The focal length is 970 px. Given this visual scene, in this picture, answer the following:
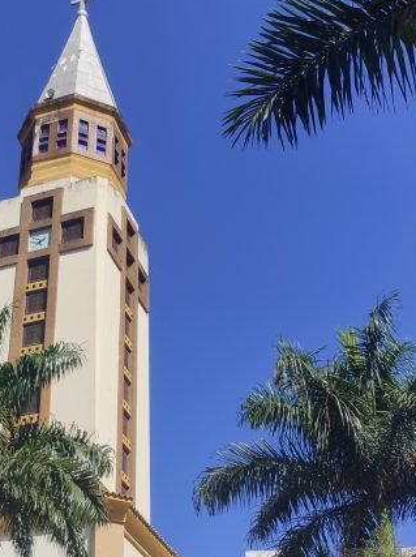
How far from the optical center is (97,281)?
33.8 metres

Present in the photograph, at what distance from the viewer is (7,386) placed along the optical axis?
19691 millimetres

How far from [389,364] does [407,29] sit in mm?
13583

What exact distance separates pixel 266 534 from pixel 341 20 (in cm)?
1433

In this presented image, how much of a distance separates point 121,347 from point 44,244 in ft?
15.8

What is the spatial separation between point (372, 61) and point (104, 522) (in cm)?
1382

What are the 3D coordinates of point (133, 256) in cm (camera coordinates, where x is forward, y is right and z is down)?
(3820, -292, -83)

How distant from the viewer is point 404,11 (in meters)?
8.09

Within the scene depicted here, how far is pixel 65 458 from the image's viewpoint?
62.9ft

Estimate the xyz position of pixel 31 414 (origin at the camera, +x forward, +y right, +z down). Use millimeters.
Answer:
(31363, -5775, 4429)

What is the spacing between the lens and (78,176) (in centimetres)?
3872

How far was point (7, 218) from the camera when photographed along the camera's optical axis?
121 ft

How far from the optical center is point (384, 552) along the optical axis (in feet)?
61.9

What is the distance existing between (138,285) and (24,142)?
27.1ft

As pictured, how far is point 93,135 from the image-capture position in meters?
40.7

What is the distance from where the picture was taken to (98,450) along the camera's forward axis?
2045cm

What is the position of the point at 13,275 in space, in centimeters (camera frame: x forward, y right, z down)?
(3511, -705, -10)

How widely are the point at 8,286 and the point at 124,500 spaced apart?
10.7 m
